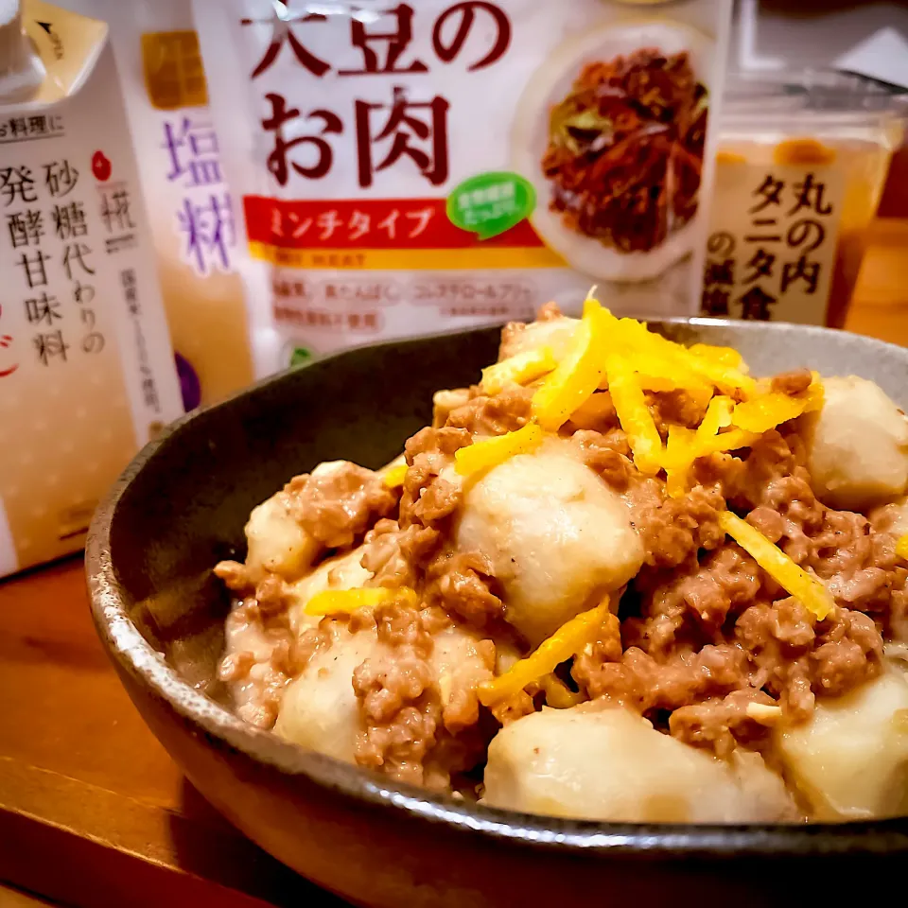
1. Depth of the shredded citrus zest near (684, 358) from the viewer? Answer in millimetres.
Somewhere near 238 millimetres.
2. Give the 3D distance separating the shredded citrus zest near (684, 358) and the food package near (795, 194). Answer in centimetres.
I'd say 12.4 centimetres.
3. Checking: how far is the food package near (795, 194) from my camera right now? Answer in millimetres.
Roughly 340 millimetres.
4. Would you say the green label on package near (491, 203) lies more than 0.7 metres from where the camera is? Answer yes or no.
no
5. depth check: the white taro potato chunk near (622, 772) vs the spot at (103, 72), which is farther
The spot at (103, 72) is more distant.
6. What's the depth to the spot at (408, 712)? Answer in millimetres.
206 millimetres, roughly.
